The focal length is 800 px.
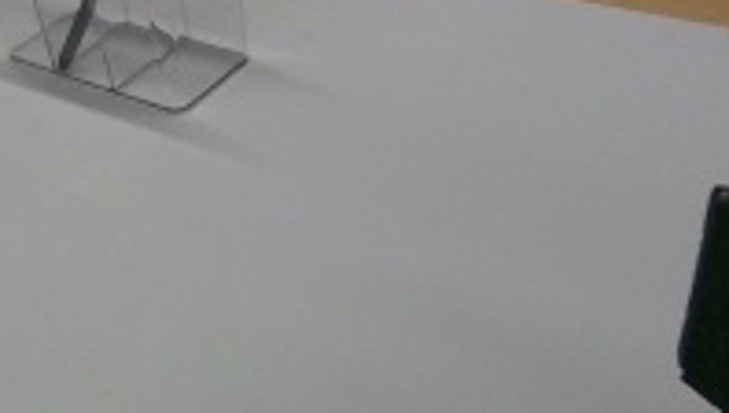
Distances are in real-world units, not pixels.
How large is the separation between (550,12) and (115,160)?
234 mm

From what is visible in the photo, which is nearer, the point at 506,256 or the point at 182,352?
the point at 182,352

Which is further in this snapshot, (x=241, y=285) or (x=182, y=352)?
(x=241, y=285)

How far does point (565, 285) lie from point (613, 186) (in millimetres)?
59

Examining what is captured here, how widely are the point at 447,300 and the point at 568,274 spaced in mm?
43

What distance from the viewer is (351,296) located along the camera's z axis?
27.9cm

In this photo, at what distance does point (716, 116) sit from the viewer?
0.354 metres

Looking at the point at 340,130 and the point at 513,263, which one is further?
the point at 340,130

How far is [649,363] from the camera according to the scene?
0.258 m

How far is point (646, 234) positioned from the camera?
302mm

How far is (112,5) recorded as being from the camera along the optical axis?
0.334 m

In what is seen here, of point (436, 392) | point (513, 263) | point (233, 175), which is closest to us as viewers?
point (436, 392)

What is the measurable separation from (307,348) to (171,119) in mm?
148

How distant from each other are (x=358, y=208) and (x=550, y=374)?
0.311 ft

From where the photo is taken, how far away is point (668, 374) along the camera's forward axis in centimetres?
25.6

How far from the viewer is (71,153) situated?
0.341 metres

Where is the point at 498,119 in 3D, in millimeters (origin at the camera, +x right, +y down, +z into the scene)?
(56, -38, 356)

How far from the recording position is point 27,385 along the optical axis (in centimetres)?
24.8

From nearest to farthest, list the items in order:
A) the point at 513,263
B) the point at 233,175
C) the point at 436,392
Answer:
the point at 436,392
the point at 513,263
the point at 233,175

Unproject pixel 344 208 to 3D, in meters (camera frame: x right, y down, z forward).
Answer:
(-0.009, 0.000, 0.312)

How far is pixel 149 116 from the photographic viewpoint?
0.362 m

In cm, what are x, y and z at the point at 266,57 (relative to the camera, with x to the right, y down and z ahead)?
(-5.0, -7.5, 39.9)

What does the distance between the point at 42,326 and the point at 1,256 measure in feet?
0.144
